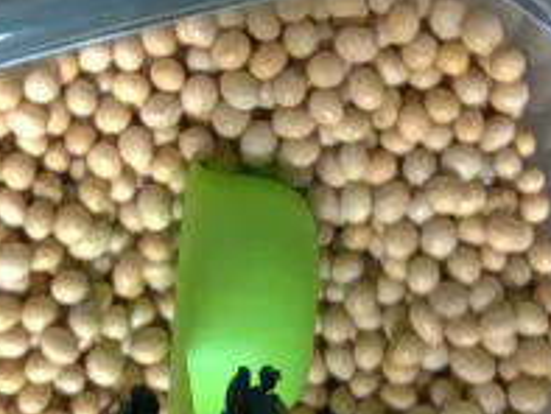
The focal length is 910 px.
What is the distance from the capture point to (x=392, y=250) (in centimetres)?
16.5

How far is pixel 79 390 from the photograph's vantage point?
0.16 metres

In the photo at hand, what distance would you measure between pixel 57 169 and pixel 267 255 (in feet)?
0.13

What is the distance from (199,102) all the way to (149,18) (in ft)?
0.09

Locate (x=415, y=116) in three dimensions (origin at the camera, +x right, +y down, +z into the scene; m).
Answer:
(0.023, -0.016, 0.158)

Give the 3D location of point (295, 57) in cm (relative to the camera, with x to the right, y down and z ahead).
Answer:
(0.3, -2.5, 15.3)

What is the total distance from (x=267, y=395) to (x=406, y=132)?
75 millimetres

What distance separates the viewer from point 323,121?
157mm

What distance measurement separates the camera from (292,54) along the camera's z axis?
6.02 inches

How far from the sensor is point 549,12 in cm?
13.3

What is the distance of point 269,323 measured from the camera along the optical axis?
5.94 inches

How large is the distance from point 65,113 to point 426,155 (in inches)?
2.47

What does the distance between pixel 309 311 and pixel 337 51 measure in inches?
1.74

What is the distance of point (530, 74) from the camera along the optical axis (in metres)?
0.15

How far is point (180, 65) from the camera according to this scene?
0.504ft

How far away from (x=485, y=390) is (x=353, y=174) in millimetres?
48

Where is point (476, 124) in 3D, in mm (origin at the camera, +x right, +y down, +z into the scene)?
(34, -14, 159)

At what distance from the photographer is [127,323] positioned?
0.534 ft
